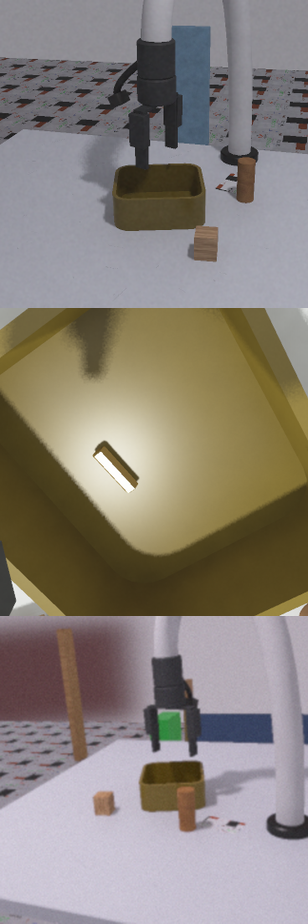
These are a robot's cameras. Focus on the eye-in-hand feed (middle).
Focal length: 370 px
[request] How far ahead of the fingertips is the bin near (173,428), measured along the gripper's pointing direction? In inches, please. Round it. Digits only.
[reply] 4
